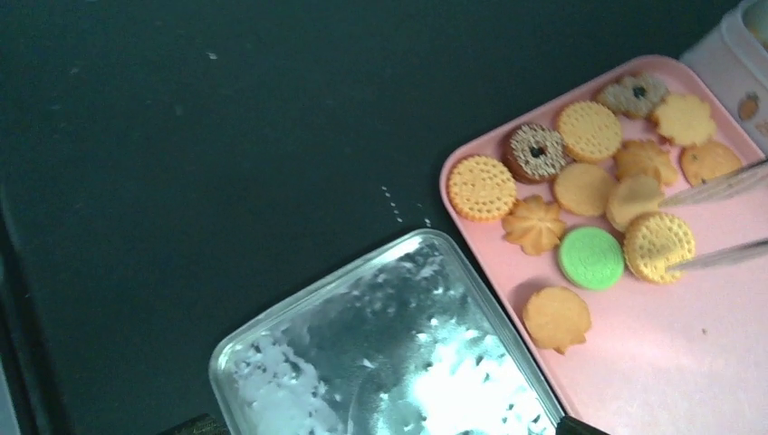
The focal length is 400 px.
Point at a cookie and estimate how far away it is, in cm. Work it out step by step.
Location: (584, 188)
Opposite edges: (556, 177), (608, 199)
Apparent size = sqrt((608 - 556)**2 + (199 - 177)**2) = 56 px
True size ~ 3.9 cm
Depth = focal length * true size / apparent size = 400 * 3.9 / 56 = 27.9 cm
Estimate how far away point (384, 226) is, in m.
0.287
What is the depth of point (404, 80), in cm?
31.7
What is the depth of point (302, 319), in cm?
26.9
